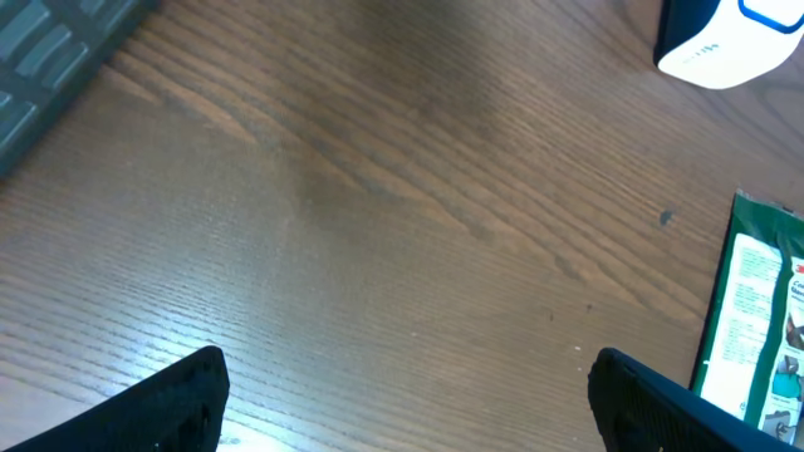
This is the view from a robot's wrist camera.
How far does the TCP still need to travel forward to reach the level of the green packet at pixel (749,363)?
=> Looks like 8.5 inches.
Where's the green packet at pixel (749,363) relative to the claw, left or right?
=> Right!
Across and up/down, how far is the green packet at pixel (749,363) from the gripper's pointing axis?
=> Move the gripper 12.8 inches to the right and 8.3 inches down.
